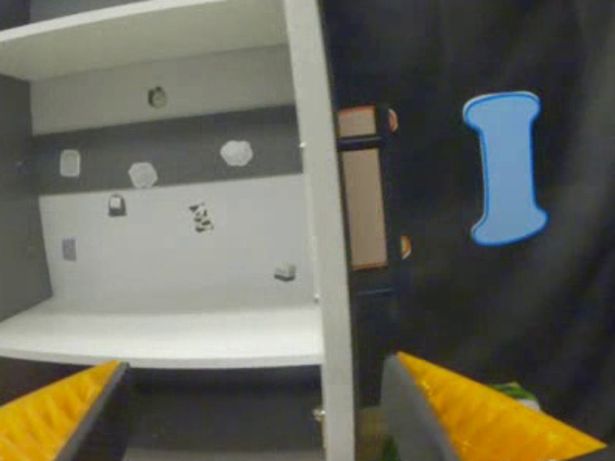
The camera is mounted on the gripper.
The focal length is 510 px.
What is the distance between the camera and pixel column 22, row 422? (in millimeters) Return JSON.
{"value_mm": 103}
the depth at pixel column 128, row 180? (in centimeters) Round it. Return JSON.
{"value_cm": 77}
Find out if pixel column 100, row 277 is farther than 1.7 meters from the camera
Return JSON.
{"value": false}
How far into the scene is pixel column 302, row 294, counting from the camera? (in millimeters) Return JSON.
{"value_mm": 810}
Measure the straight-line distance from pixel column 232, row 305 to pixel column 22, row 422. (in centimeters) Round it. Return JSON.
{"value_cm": 68}
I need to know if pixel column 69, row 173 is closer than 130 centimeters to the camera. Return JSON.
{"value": true}
